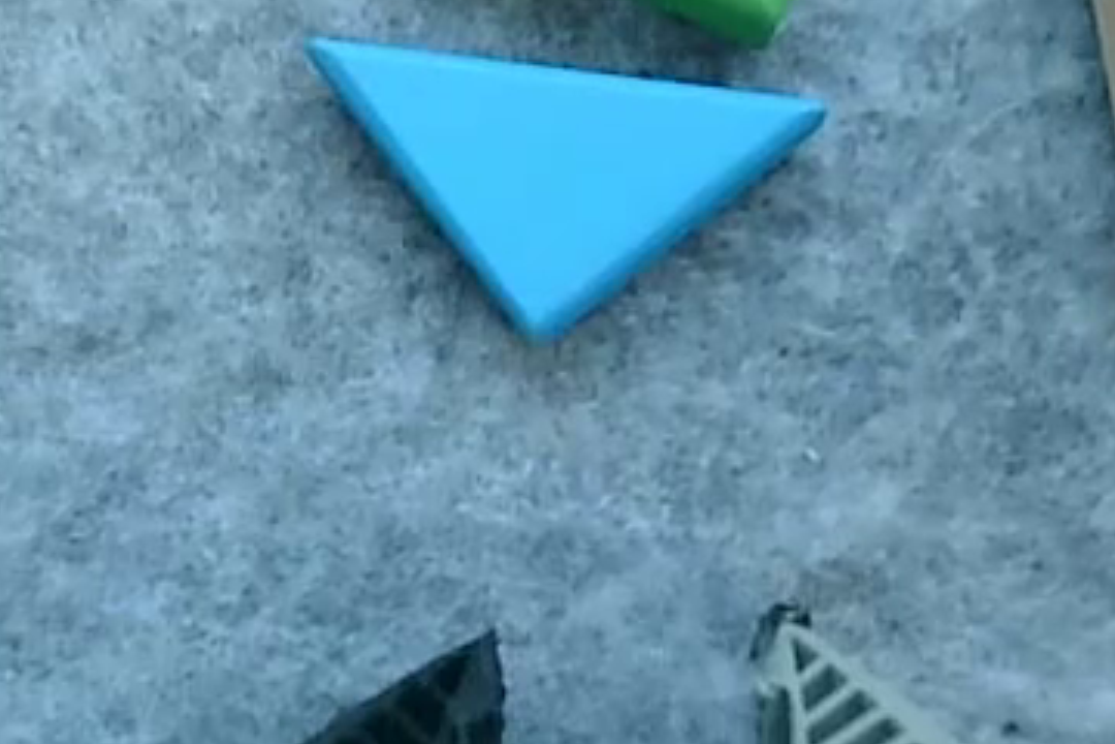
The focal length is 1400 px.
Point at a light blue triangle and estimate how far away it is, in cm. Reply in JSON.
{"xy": [562, 172], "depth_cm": 12.2}
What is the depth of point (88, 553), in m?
0.127
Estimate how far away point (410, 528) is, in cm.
12.7
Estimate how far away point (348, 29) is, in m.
0.130
